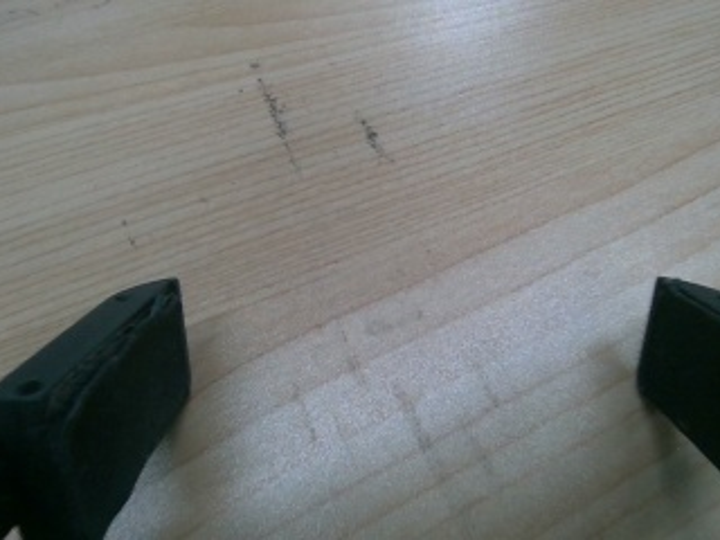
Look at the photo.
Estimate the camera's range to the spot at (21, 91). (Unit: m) About 0.136m.
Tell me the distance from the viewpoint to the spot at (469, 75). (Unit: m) The spot at (469, 75) sits about 0.136m away.
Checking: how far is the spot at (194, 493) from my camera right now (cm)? 8.9cm.
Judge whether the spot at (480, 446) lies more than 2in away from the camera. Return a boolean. True
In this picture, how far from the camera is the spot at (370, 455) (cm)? Estimated at 9.2cm.
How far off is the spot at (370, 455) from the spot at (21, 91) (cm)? roughly 13.7cm
